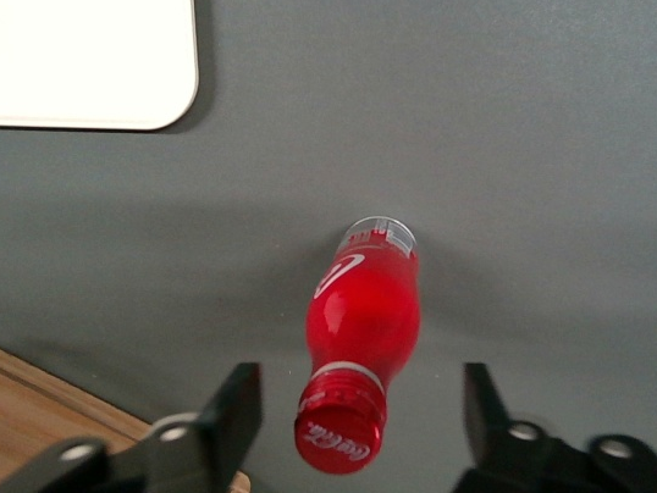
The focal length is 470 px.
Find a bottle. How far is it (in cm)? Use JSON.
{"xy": [364, 308], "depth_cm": 19.1}
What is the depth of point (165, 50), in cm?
28.8
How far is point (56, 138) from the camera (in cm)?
30.6
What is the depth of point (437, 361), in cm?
33.4
